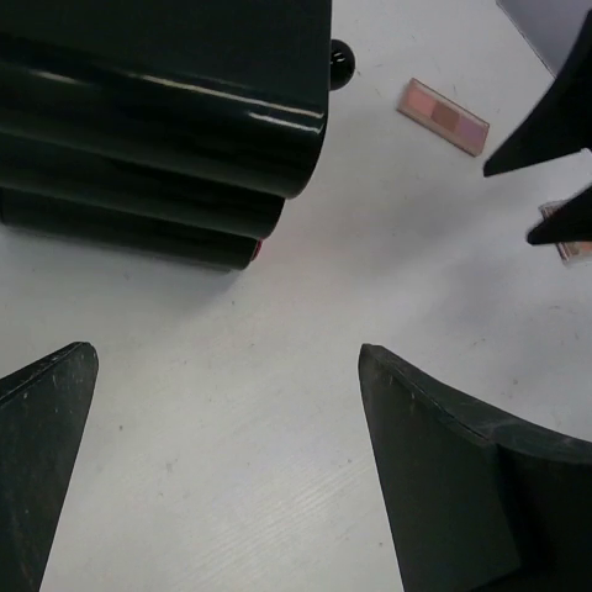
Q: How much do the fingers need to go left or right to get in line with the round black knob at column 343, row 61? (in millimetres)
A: Looks like 67 mm to the right.
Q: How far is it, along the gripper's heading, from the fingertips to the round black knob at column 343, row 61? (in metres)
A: The round black knob at column 343, row 61 is 0.226 m ahead.
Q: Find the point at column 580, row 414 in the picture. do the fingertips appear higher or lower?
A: In the picture, the fingertips appear higher than the point at column 580, row 414.
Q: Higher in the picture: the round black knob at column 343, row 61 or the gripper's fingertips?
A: The round black knob at column 343, row 61 is higher in the picture.
